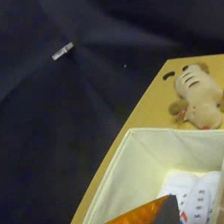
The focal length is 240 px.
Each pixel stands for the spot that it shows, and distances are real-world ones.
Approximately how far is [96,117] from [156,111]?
46.7cm

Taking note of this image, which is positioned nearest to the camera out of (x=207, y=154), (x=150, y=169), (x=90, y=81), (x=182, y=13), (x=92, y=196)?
(x=207, y=154)

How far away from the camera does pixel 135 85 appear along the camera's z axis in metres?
1.167

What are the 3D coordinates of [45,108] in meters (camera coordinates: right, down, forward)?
(-0.299, -0.013, 1.033)

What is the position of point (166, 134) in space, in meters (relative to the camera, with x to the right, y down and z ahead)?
(0.088, 0.042, 0.391)

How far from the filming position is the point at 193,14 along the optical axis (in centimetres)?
75.3

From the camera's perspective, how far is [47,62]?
105.2 centimetres

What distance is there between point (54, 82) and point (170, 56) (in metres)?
0.528

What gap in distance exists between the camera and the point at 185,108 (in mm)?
575

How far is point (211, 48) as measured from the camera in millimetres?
818

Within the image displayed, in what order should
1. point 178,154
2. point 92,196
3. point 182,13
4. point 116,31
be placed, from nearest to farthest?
point 178,154 < point 92,196 < point 182,13 < point 116,31

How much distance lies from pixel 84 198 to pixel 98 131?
487 mm

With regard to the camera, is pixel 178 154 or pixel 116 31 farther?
pixel 116 31

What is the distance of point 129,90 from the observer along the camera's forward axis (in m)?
1.179

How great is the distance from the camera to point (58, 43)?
1.085m

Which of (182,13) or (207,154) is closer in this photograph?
(207,154)

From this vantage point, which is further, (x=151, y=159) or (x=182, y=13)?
(x=182, y=13)

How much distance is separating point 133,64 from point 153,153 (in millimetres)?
724

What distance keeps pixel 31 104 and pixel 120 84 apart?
0.444 meters

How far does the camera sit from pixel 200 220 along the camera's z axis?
15.22 inches

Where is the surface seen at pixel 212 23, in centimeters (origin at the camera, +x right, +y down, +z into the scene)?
(31.8, -35.3, 73.3)

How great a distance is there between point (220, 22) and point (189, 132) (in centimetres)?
57.3

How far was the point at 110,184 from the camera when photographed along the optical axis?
41.6 cm
